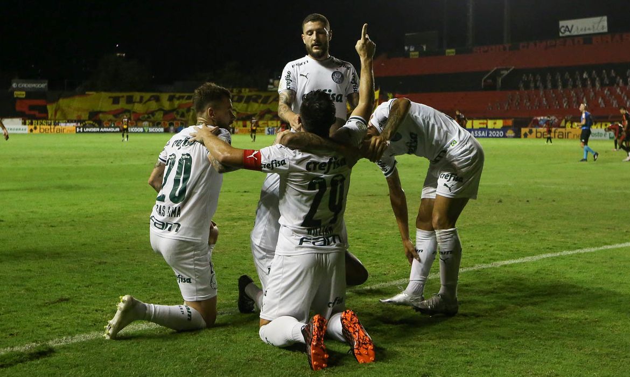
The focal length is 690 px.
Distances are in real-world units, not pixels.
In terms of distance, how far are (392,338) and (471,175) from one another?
1573 millimetres

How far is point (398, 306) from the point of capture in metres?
5.81

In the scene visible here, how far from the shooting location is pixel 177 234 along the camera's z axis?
496 cm

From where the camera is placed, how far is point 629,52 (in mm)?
57344

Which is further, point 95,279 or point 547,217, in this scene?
point 547,217

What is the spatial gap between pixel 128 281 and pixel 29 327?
5.10ft

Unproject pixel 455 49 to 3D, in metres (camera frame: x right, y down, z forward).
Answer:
(13.79, -13.68, 67.94)

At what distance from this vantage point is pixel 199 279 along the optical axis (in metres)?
5.00

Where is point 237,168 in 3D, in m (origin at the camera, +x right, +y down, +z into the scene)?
(-0.49, -0.13, 4.39)

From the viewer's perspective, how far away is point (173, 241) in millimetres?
4949

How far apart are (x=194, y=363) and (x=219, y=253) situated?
12.5ft

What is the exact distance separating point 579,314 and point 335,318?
2120 millimetres

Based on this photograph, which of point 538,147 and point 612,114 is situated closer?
point 538,147

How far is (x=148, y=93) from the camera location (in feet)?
260

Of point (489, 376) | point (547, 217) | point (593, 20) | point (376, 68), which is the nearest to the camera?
point (489, 376)

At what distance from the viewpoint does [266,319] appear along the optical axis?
4.57 m

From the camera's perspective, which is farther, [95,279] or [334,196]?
[95,279]

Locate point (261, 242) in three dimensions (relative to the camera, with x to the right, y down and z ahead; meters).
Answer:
(-0.41, 0.42, 5.34)

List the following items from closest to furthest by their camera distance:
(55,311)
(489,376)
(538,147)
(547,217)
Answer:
(489,376), (55,311), (547,217), (538,147)

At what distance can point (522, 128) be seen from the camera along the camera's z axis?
49125mm

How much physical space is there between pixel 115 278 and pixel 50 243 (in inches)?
93.3

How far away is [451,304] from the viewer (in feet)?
18.1

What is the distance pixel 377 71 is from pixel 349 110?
71200mm
